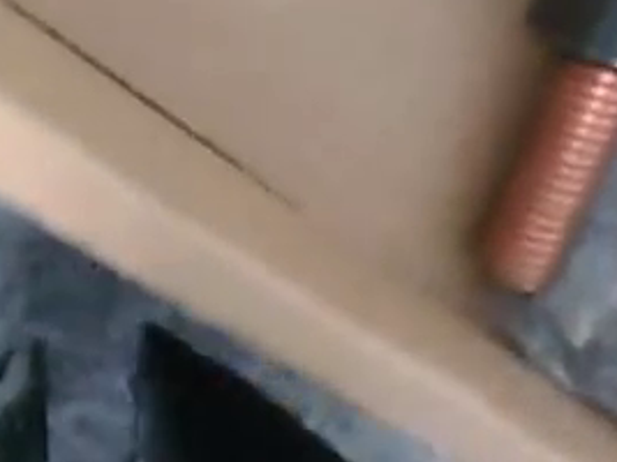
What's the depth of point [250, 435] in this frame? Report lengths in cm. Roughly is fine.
From the lens, point [250, 435] is about 11 cm away.
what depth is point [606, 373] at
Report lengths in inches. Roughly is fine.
From the viewpoint of this photo, point [606, 373] is 5 in away.
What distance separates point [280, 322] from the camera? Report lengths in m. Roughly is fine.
Point [280, 322] appears at a camera distance of 0.08 m.
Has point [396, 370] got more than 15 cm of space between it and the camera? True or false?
False.
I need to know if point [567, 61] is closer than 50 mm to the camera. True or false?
False.
